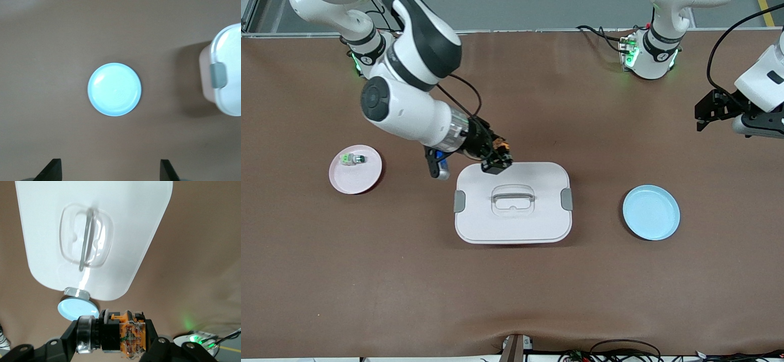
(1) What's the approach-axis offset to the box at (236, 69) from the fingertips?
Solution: 27.8cm forward.
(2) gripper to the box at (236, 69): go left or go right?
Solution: Should be right.
